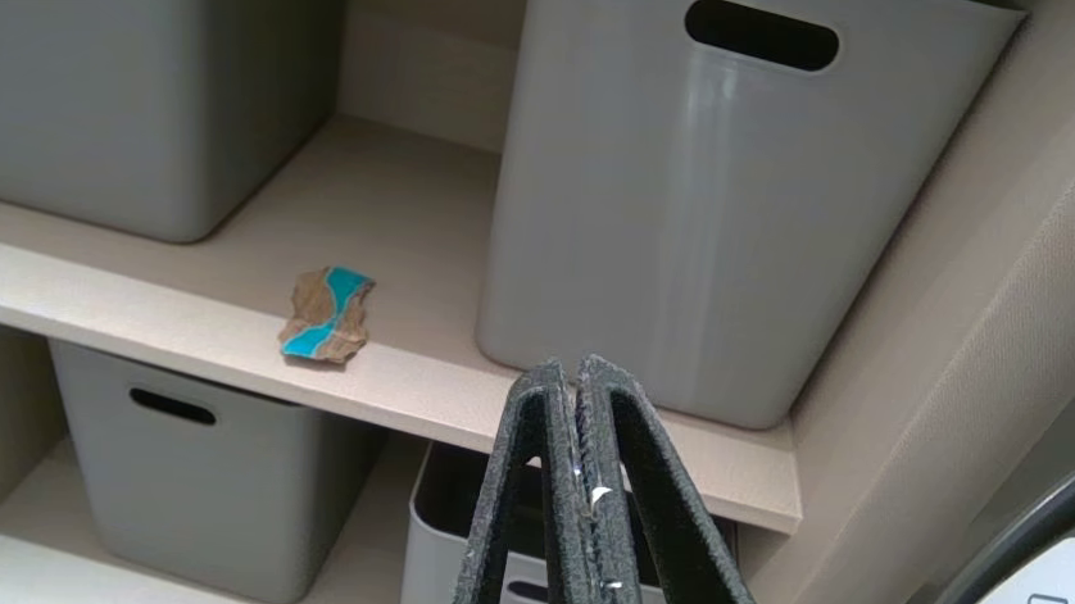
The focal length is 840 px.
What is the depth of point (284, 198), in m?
0.74
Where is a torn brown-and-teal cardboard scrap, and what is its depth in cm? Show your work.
Position in the image: (327, 316)
Endpoints: (292, 312), (366, 321)
Apparent size = √((366 − 292)² + (321 − 312)²) = 75 px
True size ≈ 5.4 cm
Distance from the camera = focal length × true size / apparent size = 840 × 5.4 / 75 = 60.5 cm
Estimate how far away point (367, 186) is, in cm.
79.0
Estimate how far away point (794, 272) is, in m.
0.50
